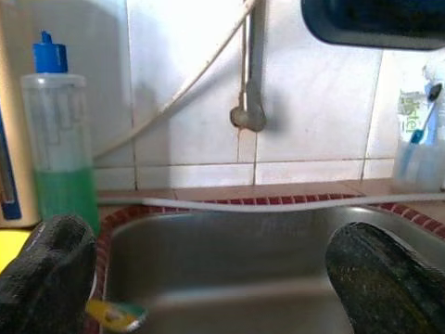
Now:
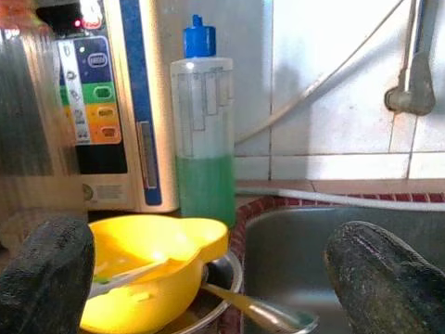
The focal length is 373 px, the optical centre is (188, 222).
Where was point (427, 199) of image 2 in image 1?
[268, 202]
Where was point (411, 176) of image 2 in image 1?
[256, 183]
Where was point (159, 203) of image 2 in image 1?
[19, 217]
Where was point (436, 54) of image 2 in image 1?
[266, 81]
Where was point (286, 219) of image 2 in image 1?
[151, 226]
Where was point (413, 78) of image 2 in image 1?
[248, 100]
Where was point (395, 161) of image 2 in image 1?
[243, 170]
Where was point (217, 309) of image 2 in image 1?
hidden
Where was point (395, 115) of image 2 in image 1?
[239, 130]
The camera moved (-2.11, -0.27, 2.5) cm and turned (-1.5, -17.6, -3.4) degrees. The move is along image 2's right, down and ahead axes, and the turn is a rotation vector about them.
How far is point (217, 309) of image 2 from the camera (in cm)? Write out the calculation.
In image 1: hidden, so can't triangulate
Estimated depth ≈ 22.8 cm
